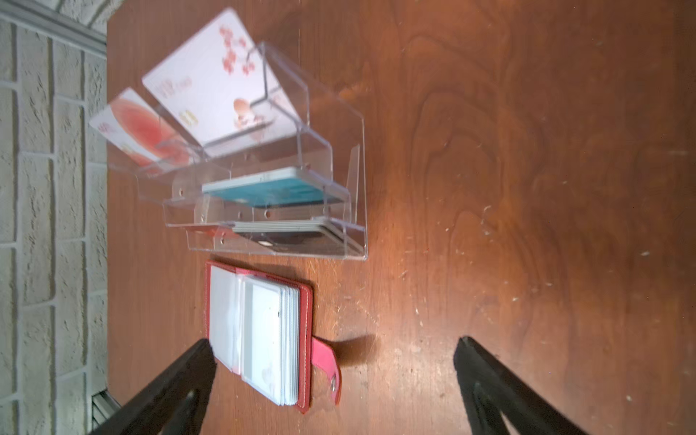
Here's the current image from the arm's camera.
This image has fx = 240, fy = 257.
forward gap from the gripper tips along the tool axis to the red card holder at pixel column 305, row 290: 100 millimeters
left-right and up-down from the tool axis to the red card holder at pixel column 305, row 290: left: 22 millimeters, then down: 65 millimeters
